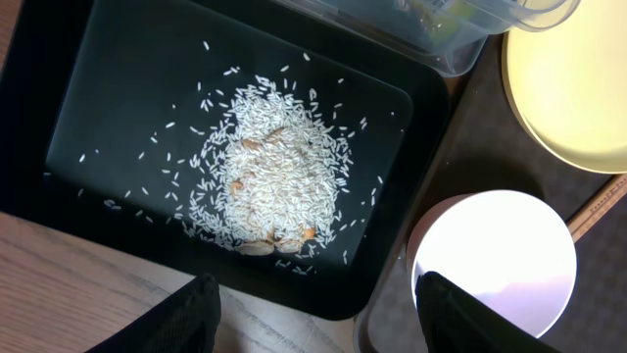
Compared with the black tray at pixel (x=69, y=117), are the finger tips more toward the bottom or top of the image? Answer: Bottom.
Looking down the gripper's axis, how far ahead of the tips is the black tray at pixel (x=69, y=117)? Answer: 15.9 cm.
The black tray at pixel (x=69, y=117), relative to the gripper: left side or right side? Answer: Left.
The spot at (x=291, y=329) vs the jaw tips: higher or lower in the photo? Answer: Lower.
